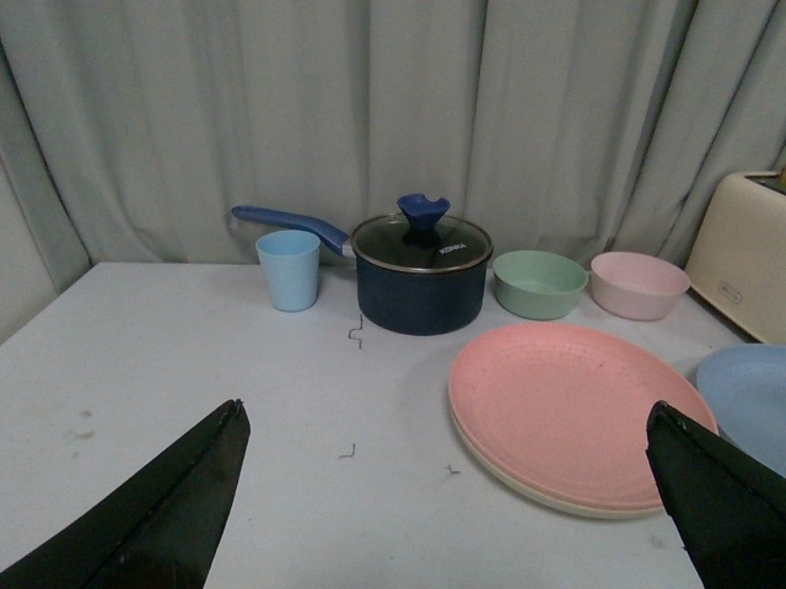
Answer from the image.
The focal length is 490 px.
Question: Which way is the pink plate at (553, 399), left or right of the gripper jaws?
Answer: In this image, the pink plate sits on the gripper's right.

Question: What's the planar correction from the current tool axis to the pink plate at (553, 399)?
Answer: In gripper coordinates, pointing the fingers straight at the pink plate at (553, 399) calls for a shift of 145 mm to the right and 246 mm down.

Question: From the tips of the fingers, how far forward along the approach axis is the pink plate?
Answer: Counting only the direction the gripper points, the pink plate is ahead of the jaw tips by 281 mm.

